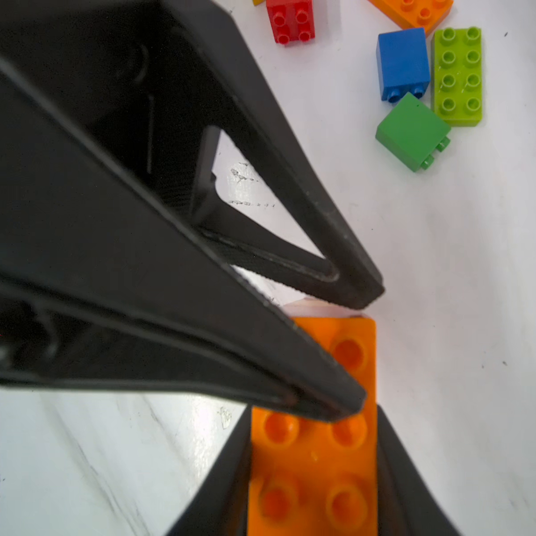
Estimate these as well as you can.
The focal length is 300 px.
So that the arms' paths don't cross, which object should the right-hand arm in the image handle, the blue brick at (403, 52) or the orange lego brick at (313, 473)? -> The blue brick.
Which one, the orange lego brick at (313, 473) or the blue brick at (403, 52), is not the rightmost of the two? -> The orange lego brick.
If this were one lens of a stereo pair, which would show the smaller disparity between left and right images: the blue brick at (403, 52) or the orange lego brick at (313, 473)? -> The blue brick.
